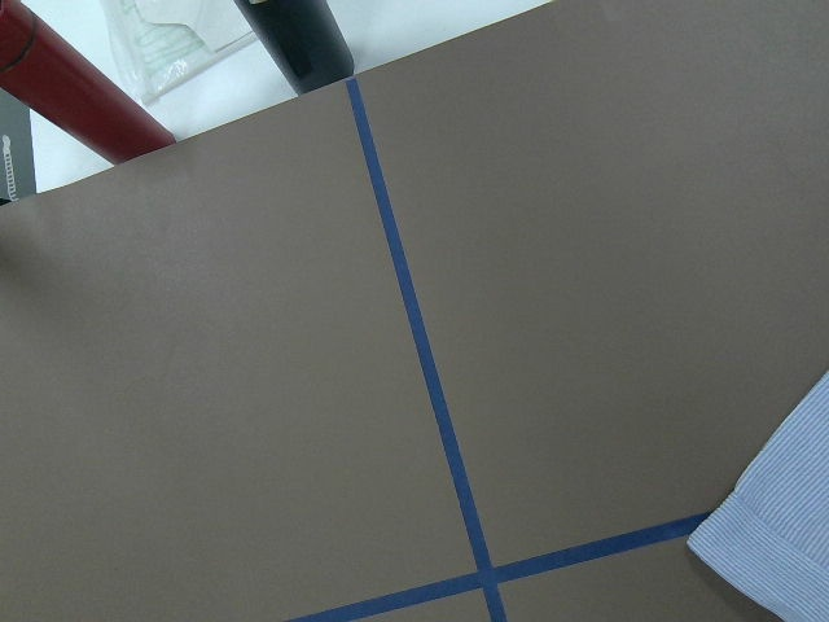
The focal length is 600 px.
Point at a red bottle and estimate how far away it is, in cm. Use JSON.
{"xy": [44, 71], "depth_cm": 48.2}
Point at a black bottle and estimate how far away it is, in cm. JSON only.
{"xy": [298, 31], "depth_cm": 53.0}
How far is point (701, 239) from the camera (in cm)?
41.6
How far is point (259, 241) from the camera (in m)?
0.487
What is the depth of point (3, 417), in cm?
49.8
